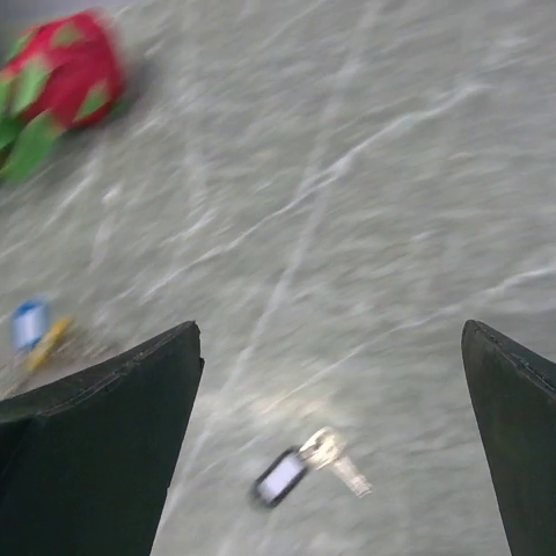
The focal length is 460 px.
the blue-tagged key located at (29, 324) offset left or right: left by 28 centimeters
gap fingertips the black tag located at (286, 472): 21 centimeters
the blue-tagged key located at (29, 324) depth: 41 centimeters
